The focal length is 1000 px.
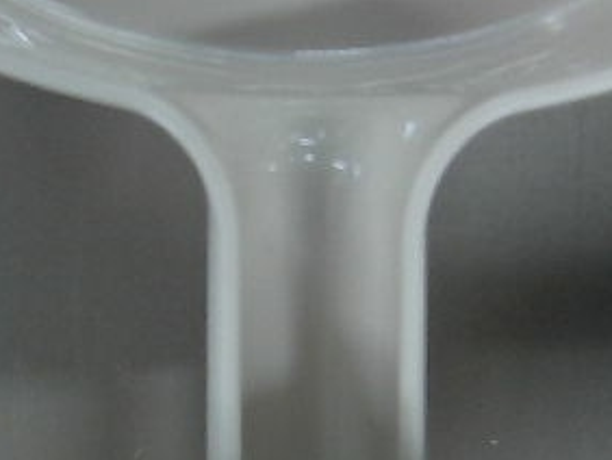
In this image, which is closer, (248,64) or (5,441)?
(248,64)

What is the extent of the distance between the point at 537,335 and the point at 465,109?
0.113 metres

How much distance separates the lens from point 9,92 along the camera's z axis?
23.0cm

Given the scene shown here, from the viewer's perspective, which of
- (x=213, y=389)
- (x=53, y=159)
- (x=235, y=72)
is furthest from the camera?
(x=53, y=159)

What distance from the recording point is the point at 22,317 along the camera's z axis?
232 millimetres

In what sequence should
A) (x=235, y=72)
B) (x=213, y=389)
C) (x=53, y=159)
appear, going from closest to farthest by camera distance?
(x=213, y=389) → (x=235, y=72) → (x=53, y=159)

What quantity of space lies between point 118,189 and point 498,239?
3.57 inches

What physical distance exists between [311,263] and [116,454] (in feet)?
0.365

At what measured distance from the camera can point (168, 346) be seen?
23.6cm

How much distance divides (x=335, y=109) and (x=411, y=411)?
0.147 ft

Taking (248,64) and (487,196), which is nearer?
(248,64)

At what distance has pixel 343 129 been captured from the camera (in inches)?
5.83

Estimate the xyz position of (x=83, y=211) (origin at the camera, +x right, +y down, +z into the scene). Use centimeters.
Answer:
(-5.2, -0.4, 23.3)

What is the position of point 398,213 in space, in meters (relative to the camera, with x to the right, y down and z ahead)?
(0.013, -0.002, 0.146)

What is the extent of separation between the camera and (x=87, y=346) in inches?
9.20

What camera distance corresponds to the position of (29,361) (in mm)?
232

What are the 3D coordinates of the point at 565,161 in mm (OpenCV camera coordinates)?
(61, -16, 245)

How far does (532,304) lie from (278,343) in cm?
11.6

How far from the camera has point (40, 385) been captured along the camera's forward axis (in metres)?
0.233

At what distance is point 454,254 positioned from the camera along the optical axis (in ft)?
0.798

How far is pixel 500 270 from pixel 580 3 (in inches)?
2.98

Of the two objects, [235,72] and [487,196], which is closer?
[235,72]

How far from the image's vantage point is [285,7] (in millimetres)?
189
